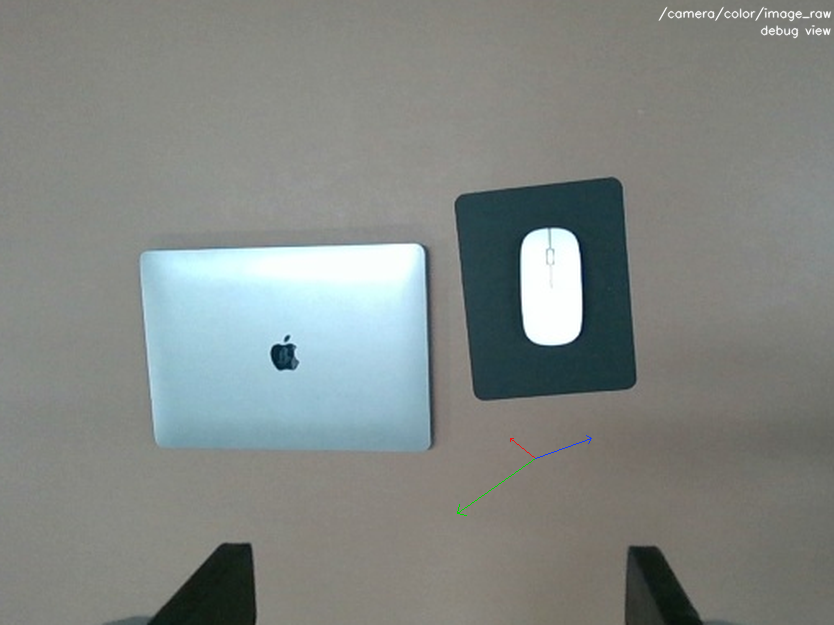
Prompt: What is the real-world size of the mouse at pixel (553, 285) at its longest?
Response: about 0.114 metres

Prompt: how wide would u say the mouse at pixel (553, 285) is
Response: about 0.058 metres

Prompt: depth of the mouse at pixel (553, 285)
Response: about 0.613 metres

